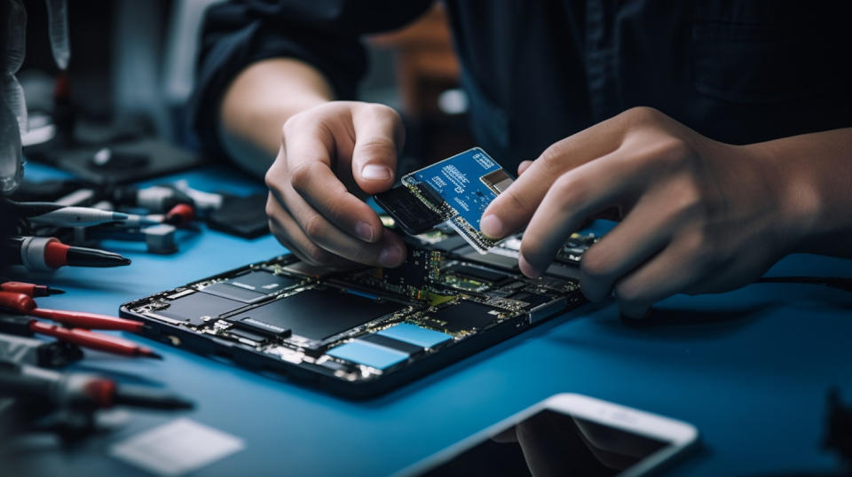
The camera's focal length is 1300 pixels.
- the disassembled tablet at [369, 306] longest dimension: 22.2 cm
- the pointed probe tool at [66, 215] width across: 1.2 cm
